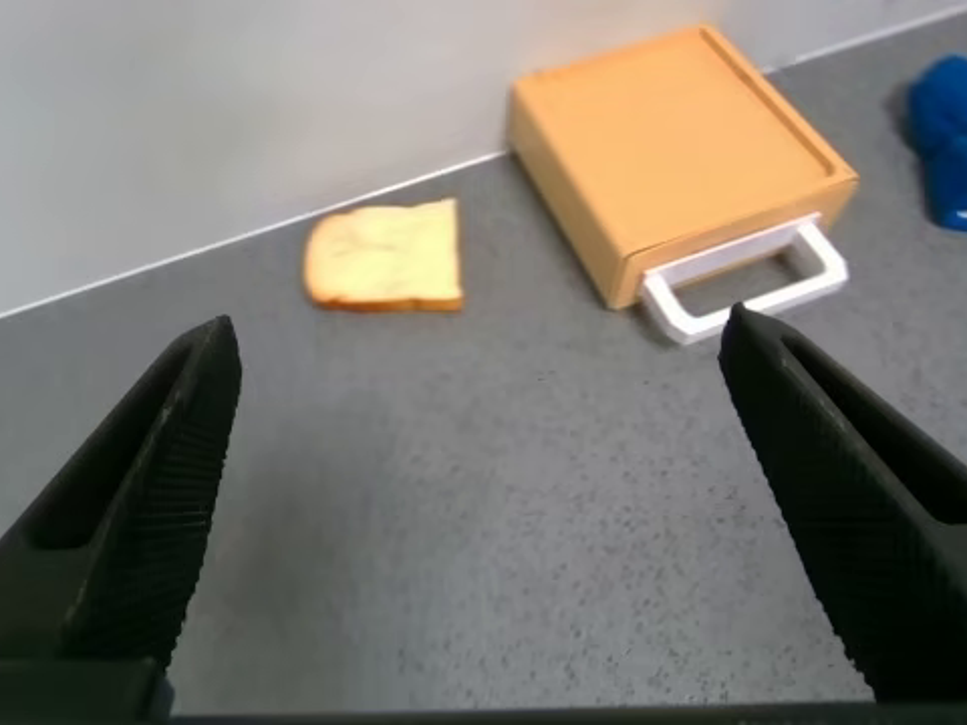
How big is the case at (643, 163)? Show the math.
Physical size: about 20.9 cm
Endpoints: (544, 204), (790, 104)
Apparent size = sqrt((790 - 544)^2 + (204 - 104)^2) = 266 px
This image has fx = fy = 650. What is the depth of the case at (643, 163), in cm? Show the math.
Distance from the camera = focal length * physical size / apparent size = 650 * 20.9 / 266 = 51.1 cm
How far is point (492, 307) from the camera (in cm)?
54.6
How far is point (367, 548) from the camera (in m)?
0.456
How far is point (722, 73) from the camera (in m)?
0.553
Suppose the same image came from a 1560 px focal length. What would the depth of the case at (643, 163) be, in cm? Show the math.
Distance from the camera = focal length * physical size / apparent size = 1560 * 20.9 / 266 = 122.6 cm
